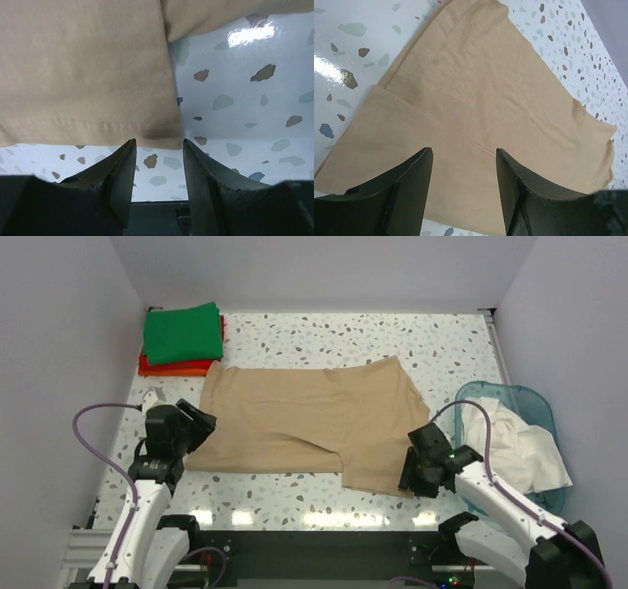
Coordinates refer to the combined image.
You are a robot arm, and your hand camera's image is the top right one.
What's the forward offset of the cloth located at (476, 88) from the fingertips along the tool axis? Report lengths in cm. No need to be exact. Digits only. 15
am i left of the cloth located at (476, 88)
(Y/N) Y.
